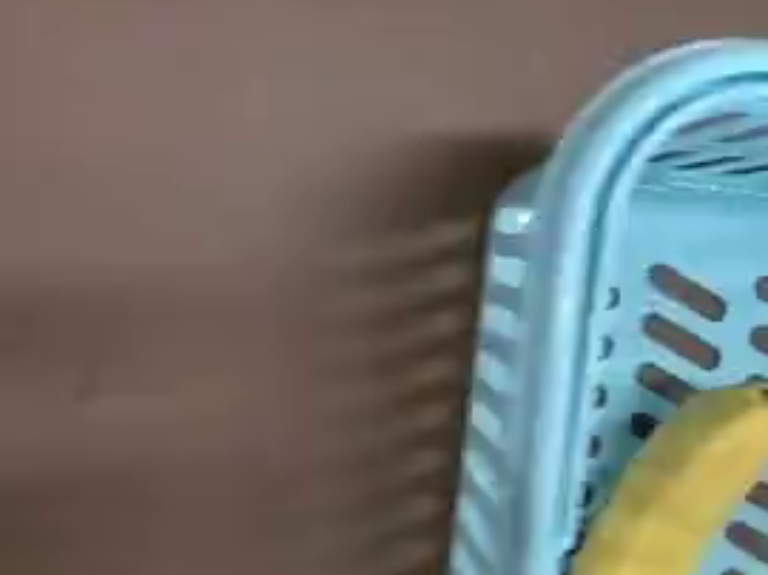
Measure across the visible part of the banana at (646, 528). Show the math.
Actual size ≈ 3.6 cm
Endpoints: (598, 507), (704, 554)
Size in pixels = √((704 - 598)² + (554 - 507)²) = 116 px
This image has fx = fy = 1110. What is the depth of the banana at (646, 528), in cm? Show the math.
Distance = focal length · actual size / size in pixels = 1110 · 3.6 / 116 = 34.4 cm
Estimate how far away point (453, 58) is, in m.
0.396
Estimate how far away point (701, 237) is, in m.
0.401
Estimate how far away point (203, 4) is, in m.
0.390
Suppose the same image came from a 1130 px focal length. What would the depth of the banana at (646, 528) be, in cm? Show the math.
Distance = focal length · actual size / size in pixels = 1130 · 3.6 / 116 = 35.1 cm
